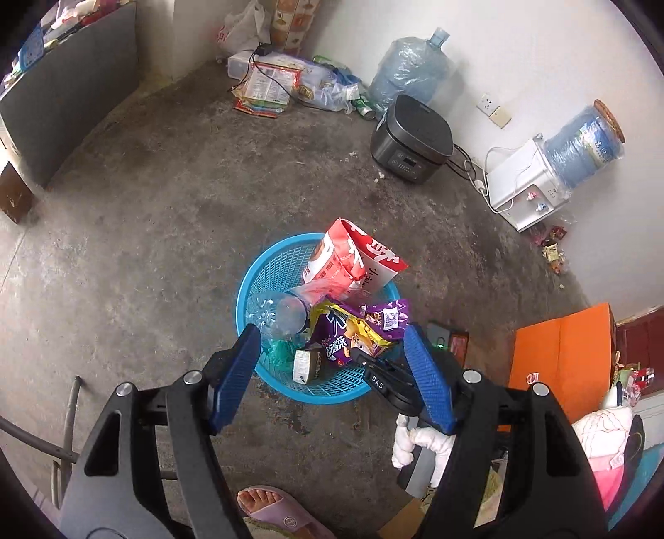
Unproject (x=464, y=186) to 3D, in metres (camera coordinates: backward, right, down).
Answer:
(-0.988, 0.575, -0.338)

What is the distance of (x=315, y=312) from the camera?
398 millimetres

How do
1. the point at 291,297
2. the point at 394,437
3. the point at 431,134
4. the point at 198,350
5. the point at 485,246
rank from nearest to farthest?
the point at 291,297 < the point at 198,350 < the point at 394,437 < the point at 431,134 < the point at 485,246

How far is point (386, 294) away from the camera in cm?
41.7

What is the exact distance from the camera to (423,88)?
763 millimetres

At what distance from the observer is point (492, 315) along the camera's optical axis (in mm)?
784

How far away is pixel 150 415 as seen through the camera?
5.9 cm

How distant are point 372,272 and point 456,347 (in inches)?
6.85

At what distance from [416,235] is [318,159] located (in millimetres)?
380

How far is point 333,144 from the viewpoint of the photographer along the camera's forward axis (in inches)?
30.87

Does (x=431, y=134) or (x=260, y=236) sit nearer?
(x=260, y=236)

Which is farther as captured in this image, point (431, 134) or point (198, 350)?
point (431, 134)

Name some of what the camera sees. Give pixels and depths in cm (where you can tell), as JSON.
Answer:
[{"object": "gold pack", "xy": [305, 365], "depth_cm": 36.1}, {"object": "black cooker", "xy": [410, 140], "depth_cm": 65.1}, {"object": "blue plastic basket", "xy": [265, 265], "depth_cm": 36.3}, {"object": "purple snack bag", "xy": [353, 331], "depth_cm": 37.2}, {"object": "clear bottle", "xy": [282, 311]}, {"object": "dispenser", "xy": [527, 182], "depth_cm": 82.5}]

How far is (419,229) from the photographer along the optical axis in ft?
2.562

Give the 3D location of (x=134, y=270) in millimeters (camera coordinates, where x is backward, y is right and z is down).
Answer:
(-451, -453, 18)

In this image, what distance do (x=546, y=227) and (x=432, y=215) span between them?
0.947 m

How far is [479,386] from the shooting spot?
0.069 metres

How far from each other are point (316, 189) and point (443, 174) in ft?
1.933
